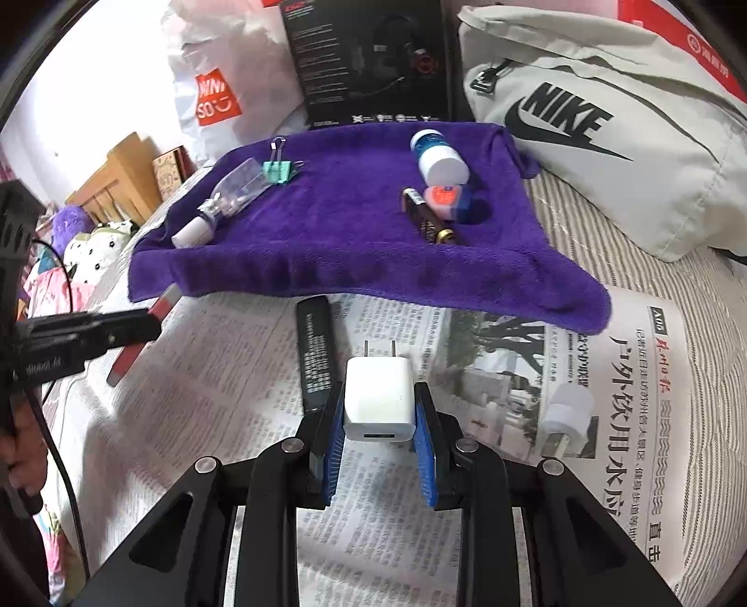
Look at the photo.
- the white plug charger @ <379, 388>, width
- Around 0.026m across.
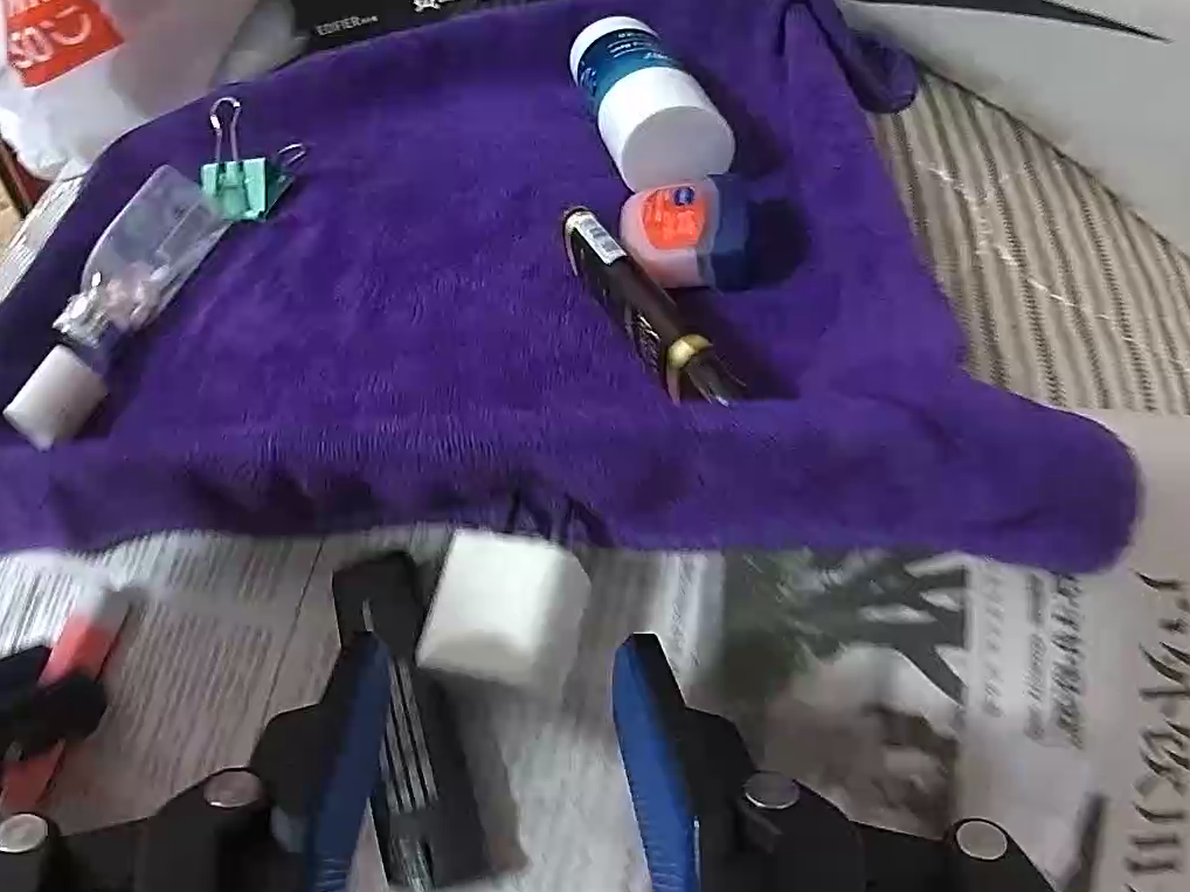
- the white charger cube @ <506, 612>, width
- Around 0.030m across.
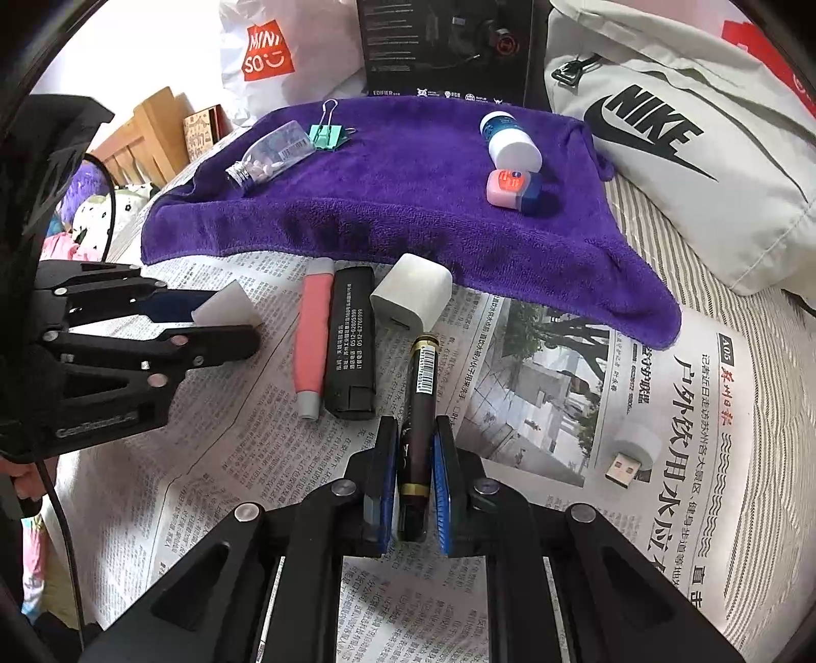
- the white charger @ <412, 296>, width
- Around 0.030m across.
